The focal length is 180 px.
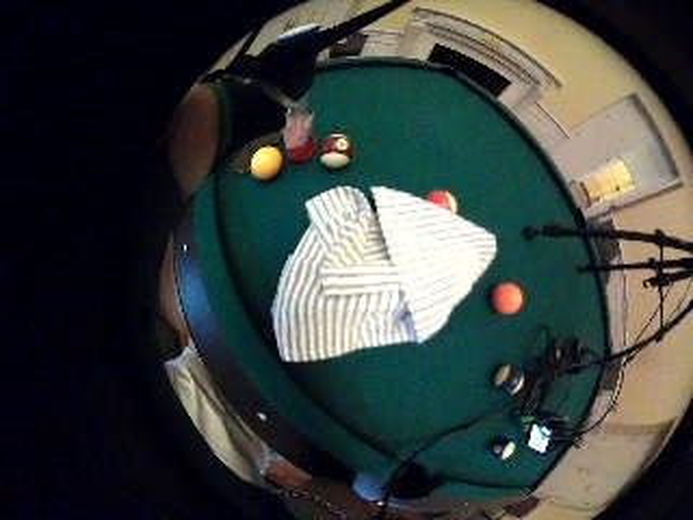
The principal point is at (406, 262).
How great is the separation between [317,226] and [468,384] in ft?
1.172

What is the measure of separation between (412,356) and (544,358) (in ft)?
1.235

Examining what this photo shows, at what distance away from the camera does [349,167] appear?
0.281 meters

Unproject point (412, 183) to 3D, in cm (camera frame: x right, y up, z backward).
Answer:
(1.1, 14.9, -31.3)

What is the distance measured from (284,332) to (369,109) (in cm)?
52.3

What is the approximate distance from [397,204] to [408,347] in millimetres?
207

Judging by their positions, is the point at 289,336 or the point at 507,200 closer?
the point at 289,336

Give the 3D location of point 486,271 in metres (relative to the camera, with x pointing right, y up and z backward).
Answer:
(0.153, -0.019, -0.320)

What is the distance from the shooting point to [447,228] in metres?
0.252

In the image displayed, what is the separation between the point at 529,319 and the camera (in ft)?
1.096

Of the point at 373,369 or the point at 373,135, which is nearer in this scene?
the point at 373,369

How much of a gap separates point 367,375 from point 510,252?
37.0cm

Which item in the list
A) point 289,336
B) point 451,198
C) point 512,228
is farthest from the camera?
point 512,228

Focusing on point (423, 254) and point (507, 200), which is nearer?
point (423, 254)

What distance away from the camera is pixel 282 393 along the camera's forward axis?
144 mm

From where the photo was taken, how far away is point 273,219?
21.7 cm

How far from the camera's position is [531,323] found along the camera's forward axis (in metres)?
0.334

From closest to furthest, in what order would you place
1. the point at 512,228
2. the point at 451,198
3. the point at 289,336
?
1. the point at 289,336
2. the point at 451,198
3. the point at 512,228

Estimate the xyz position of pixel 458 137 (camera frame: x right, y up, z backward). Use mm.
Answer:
(149, 360, -416)

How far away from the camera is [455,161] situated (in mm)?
376

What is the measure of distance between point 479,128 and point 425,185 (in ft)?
1.425

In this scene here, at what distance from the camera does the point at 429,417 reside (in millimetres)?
223

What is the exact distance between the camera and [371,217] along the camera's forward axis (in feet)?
0.763
